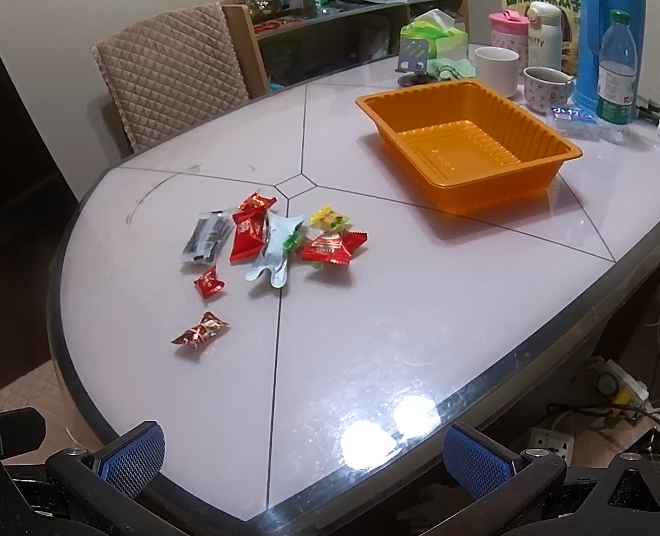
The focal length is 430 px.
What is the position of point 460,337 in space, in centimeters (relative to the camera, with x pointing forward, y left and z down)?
(38.1, -12.1, 6.2)

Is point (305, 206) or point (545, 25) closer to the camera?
point (305, 206)

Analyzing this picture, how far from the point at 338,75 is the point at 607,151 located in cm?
59.1

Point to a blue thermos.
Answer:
(612,12)

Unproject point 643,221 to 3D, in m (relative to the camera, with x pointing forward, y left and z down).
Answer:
(0.456, -0.413, -0.075)

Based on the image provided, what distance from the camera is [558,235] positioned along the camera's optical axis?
45.7cm

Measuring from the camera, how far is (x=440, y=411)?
1.091 feet

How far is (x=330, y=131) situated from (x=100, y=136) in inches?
46.68

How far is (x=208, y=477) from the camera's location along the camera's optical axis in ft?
1.039

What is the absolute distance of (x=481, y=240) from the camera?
1.527 feet

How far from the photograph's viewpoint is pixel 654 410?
0.568 m

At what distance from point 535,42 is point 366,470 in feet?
2.596

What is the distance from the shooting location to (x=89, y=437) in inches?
14.33

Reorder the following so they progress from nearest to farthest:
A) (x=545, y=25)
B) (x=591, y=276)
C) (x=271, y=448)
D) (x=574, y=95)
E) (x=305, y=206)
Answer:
(x=271, y=448) → (x=591, y=276) → (x=305, y=206) → (x=545, y=25) → (x=574, y=95)

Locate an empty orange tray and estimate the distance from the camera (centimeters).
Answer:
(469,147), 60.6 centimeters

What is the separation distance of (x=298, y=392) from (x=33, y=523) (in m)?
0.326

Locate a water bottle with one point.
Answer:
(614,75)

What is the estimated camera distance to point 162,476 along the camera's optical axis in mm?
320

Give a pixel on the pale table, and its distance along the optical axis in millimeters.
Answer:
(420, 315), 405 millimeters

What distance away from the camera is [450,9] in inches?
57.70

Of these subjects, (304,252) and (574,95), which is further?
(574,95)
